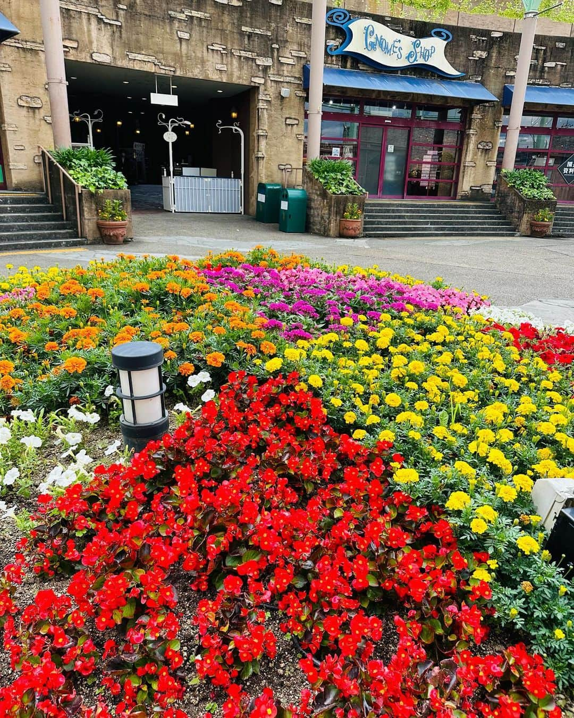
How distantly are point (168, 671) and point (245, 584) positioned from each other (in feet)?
1.42

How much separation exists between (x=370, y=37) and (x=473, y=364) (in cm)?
1400

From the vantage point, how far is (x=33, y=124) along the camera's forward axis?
1122 cm

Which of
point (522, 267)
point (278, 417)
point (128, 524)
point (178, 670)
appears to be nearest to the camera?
point (178, 670)

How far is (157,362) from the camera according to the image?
2525 mm

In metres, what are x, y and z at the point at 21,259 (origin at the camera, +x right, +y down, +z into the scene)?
(-4.27, -1.60, 8.20)

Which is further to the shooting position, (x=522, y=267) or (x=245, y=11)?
(x=245, y=11)

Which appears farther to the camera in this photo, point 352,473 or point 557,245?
point 557,245

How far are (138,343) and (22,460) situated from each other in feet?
2.93

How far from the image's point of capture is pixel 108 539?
200 cm

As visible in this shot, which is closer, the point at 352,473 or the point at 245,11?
the point at 352,473

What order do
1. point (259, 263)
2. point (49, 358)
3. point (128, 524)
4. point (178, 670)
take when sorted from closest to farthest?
1. point (178, 670)
2. point (128, 524)
3. point (49, 358)
4. point (259, 263)

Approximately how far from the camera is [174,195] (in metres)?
15.2

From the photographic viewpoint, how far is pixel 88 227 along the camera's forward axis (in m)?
9.74

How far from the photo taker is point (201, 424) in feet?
9.15

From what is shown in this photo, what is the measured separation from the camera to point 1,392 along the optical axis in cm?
311

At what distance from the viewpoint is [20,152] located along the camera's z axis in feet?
36.7

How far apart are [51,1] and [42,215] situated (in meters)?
3.97

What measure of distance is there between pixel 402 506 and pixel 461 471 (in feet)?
0.99

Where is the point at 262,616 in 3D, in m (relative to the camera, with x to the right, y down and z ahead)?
(-0.09, 0.88, 1.75)

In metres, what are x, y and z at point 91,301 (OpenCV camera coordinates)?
(-1.61, -0.47, 4.18)

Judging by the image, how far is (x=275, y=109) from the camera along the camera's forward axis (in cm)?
1407

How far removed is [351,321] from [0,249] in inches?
305
